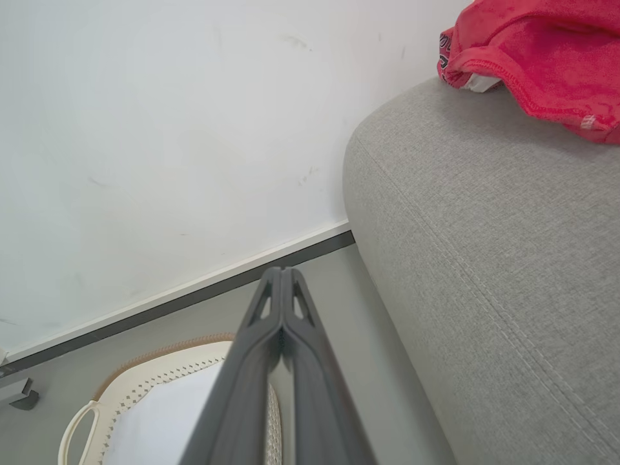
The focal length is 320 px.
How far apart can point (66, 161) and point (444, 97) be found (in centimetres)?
61.1

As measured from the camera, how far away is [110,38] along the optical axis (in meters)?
0.453

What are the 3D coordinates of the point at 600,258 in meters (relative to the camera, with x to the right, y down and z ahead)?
(0.156, 0.014, 0.173)

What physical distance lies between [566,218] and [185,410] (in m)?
0.554

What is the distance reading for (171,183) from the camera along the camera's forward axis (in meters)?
0.598

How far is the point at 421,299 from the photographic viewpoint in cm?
26.1

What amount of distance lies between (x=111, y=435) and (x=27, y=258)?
44.1 centimetres

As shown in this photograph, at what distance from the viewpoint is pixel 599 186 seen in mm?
199

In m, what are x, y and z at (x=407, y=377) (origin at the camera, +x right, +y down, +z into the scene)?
(0.154, 0.231, 0.494)

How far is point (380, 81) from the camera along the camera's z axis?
56.8 centimetres

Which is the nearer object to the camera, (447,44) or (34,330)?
(447,44)

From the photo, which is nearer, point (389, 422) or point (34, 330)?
point (389, 422)

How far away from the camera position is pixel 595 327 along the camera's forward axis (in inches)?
6.22

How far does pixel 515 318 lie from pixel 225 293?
2.266 feet

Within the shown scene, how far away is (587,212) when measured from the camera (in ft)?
0.630

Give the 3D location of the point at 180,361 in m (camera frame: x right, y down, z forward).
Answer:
(-0.225, 0.222, 0.510)

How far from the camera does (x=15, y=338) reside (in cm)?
75.0

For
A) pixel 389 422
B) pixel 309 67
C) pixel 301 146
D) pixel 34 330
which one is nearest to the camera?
pixel 389 422

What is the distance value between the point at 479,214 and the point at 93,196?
64.7cm

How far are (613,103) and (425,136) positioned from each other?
0.150m

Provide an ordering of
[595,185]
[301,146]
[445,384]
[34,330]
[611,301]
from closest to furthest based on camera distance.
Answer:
[611,301]
[595,185]
[445,384]
[301,146]
[34,330]

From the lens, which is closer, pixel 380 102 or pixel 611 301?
pixel 611 301

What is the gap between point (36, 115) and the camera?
0.485 m
